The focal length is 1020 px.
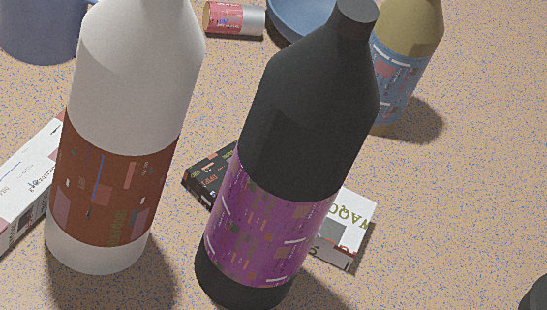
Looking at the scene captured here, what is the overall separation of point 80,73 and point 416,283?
39.3 cm

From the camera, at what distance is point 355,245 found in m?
0.92

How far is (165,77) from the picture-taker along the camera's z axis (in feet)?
2.28

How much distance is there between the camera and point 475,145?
3.581 feet

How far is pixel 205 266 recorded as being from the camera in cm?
86.2

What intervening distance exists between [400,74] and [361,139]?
10.80 inches

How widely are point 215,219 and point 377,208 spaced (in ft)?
0.72

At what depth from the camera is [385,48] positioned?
38.52 inches

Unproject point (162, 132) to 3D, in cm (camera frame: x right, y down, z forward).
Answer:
(-8.0, -1.6, 74.1)

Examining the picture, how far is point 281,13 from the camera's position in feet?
3.73

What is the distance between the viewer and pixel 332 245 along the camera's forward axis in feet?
3.01

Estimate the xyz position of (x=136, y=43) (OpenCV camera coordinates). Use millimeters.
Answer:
(-91, -74, 681)

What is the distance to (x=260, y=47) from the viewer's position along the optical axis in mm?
1100

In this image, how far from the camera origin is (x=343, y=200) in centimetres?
95.2

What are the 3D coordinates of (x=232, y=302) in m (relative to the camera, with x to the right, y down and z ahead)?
(-0.034, 0.124, 0.864)

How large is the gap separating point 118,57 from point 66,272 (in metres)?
0.24
